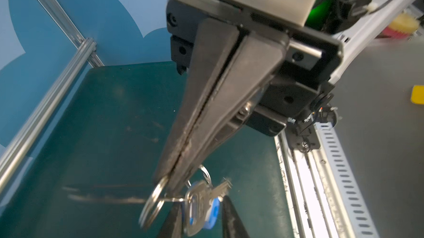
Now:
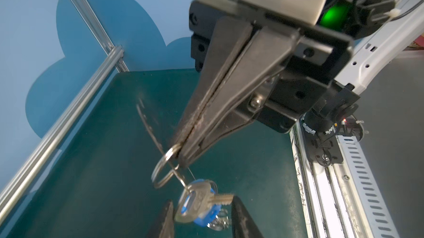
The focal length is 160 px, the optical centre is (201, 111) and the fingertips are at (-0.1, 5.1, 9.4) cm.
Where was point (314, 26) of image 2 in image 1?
[302, 28]
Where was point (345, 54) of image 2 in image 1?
[336, 59]
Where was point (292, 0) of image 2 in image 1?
out of view
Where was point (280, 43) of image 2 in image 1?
[270, 50]
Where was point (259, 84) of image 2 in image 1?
[249, 97]
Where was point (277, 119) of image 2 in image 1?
[265, 123]
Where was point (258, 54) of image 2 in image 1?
[248, 65]
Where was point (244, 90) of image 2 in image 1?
[235, 106]
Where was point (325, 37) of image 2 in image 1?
[315, 40]
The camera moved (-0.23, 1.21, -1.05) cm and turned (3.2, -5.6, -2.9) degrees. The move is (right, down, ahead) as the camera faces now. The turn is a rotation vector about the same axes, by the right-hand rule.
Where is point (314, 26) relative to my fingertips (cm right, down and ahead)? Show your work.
In image 1: (302, 28)
Lens distortion: small
With the camera's turn undone = (302, 28) rotated by (-3.2, 5.6, 2.9) degrees = (326, 39)
Parallax in y = 39 − 26 = 13 px
Pixels from centre = 39 − 111 = -72 px
Depth = (focal length × move down − pixels from centre × move ahead) / parallax = (160 × 1.21 − (-72) × (-1.05)) / 13 = (193.6 − 75.6) / 13 = 118 / 13 = 9.1 cm
Right of the camera ≈ 6.4 cm
Down from the camera ≈ -4.5 cm
Offset = (right, down, depth) − fingertips = (6.4, -4.5, 9.1) − (-0.1, 5.1, 9.4) = (6.5, -9.6, -0.3) cm
Between the fingers? no
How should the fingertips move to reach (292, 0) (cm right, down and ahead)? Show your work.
In image 1: out of view, so can't triangulate
Depth ≈ 9.5 cm
Right of the camera ≈ 5.4 cm
Down from the camera ≈ -6.2 cm
Offset = (right, down, depth) − fingertips = (5.4, -6.2, 9.5) − (-0.1, 5.1, 9.4) = (5.5, -11.3, 0.1) cm
Between the fingers? no
